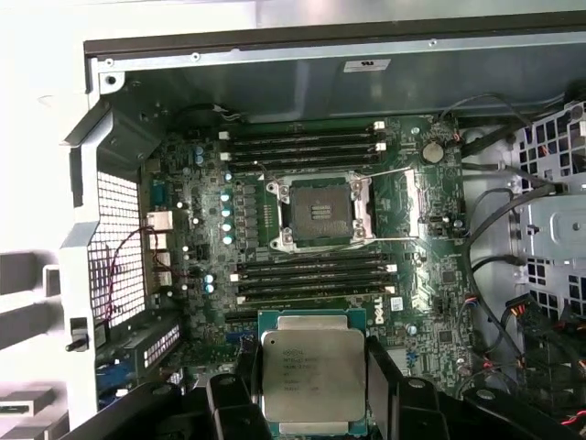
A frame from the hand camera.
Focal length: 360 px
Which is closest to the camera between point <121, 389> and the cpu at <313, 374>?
the cpu at <313, 374>
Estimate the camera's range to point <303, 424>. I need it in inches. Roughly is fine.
around 6 in
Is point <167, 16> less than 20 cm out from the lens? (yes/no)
no
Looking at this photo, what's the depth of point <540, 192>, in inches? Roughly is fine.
around 11 in
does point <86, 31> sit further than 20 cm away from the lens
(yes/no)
yes
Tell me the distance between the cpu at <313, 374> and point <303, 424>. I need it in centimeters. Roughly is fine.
around 2 cm
